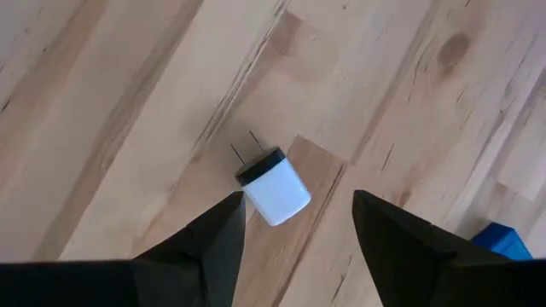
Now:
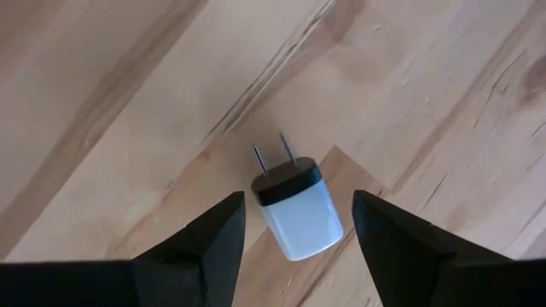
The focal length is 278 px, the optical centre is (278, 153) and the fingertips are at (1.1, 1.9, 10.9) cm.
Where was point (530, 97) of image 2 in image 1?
[448, 70]
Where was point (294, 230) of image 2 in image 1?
[270, 200]
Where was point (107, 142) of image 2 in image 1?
[120, 161]
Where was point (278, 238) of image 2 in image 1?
[259, 209]
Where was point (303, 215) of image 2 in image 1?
[275, 187]
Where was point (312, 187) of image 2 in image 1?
[278, 165]
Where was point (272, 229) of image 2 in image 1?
[255, 204]
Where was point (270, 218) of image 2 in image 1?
[250, 195]
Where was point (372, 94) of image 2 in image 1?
[320, 89]
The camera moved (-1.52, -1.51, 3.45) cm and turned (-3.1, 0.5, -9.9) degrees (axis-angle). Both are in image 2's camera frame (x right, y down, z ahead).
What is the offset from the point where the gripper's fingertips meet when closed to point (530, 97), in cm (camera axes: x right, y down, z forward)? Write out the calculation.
Same point in image 1: (448, 70)
Lens distortion: small
Without the rotation = (448, 70) rotated by (3.1, -0.5, 9.9) degrees = (460, 85)
Disparity in x = 460 − 530 = -70 px
Pixels from centre = 460 − 278 = 182 px
Depth = (focal length × move right − pixels from centre × move ahead) / disparity = (278 × (-1.52) − 182 × 3.45) / (-70) = (-422.56 − 627.9) / (-70) = -1050.46 / (-70) = 15.0 cm
Right of the camera ≈ 13.8 cm
Down from the camera ≈ -3.0 cm
From the fingertips = (right, down, depth) − fingertips = (13.8, -3.0, 15.0) − (1.1, 1.9, 10.9) = (12.7, -4.9, 4.1) cm
If I closed now, would that point be between the fingertips? no
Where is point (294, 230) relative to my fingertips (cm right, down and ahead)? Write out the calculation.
Same point in image 1: (270, 200)
Lens distortion: small
Without the rotation = (270, 200) rotated by (3.1, -0.5, 9.9) degrees = (261, 182)
Disparity in y = 182 − 230 = -48 px
Pixels from centre = 182 − 153 = 29 px
Depth = (focal length × move down − pixels from centre × move ahead) / disparity = (278 × (-1.51) − 29 × 3.45) / (-48) = (-419.78 − 100.05) / (-48) = -519.83 / (-48) = 10.8 cm
Right of the camera = (x − centre x) × depth / focal length = (294 − 278) × 10.8 / 278 = 0.6 cm
Down from the camera = (y − centre y) × depth / focal length = (230 − 153) × 10.8 / 278 = 3.0 cm
From the fingertips = (right, down, depth) − fingertips = (0.6, 3.0, 10.8) − (1.1, 1.9, 10.9) = (-0.5, 1.1, -0.1) cm
If I closed now, would that point be between the fingertips? maybe
